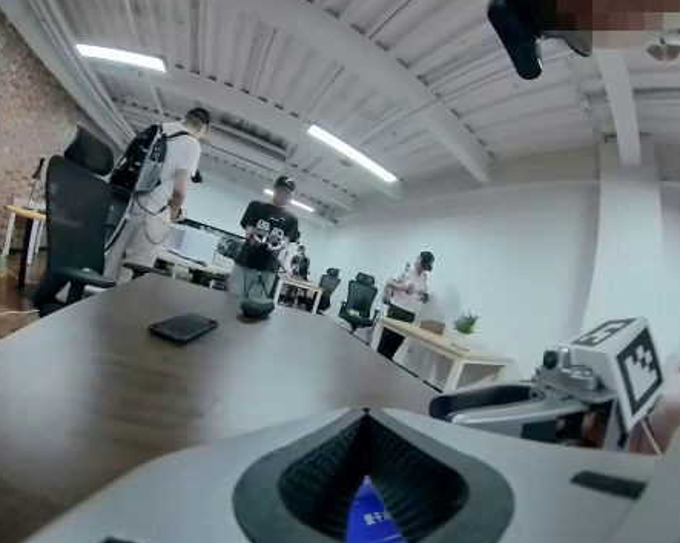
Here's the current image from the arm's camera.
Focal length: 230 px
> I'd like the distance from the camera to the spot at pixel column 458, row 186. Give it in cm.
283 centimeters.
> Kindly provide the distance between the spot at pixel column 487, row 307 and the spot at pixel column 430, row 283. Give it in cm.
85 centimeters.
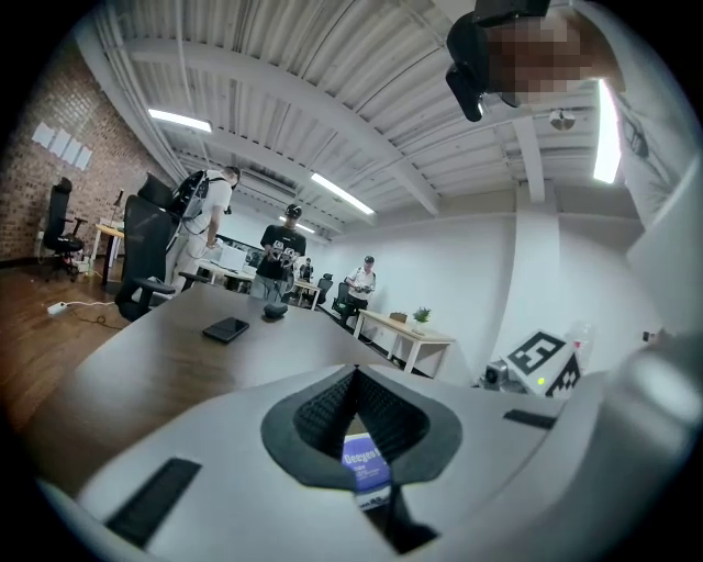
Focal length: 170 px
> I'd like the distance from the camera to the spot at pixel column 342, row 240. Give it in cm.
501 centimeters.
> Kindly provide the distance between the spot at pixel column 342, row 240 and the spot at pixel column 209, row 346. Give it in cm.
491 centimeters.
